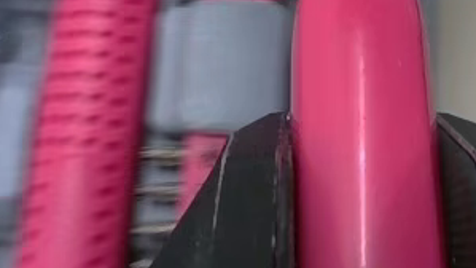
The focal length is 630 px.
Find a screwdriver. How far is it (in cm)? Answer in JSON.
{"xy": [360, 217], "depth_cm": 7.8}
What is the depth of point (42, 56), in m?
0.137
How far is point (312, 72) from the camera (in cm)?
9.1
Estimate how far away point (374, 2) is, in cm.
9.4
